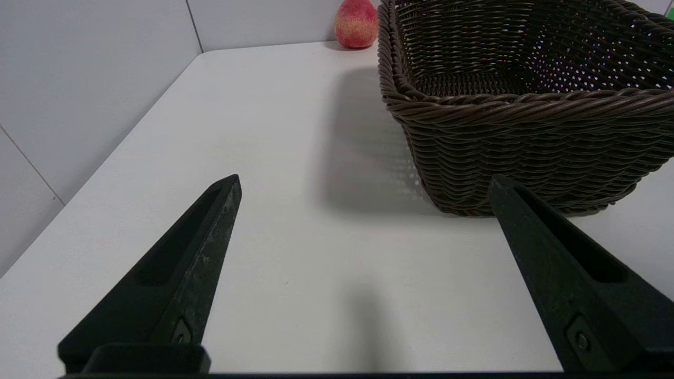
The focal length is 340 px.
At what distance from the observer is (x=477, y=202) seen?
24.9 centimetres

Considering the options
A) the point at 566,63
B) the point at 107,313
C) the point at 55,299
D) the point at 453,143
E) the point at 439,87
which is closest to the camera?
the point at 107,313

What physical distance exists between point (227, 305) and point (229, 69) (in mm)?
379

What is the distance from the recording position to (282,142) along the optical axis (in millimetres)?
357

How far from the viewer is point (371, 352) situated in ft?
0.653

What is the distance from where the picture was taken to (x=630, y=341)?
0.202 ft

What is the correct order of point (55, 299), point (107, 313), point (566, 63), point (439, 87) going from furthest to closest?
point (439, 87)
point (566, 63)
point (55, 299)
point (107, 313)

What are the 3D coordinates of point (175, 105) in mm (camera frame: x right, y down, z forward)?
(-202, -104, 431)

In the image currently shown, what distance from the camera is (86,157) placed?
339 mm

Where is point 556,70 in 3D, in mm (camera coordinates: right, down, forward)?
(230, -120, 347)

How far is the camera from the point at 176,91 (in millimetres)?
459

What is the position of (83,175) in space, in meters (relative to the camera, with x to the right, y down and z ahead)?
(-0.251, -0.012, 0.338)

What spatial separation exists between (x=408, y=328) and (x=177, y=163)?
10.66 inches

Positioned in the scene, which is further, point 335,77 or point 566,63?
point 335,77

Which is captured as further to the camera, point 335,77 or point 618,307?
point 335,77

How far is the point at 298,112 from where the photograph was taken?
15.64 inches

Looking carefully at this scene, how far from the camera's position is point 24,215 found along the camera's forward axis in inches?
10.87

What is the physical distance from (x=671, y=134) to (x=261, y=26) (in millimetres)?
553

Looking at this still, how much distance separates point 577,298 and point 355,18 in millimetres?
537

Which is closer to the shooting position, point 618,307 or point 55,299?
point 618,307

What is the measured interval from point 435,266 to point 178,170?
0.850 ft

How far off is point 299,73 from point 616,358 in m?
0.461

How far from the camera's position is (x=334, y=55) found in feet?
1.671
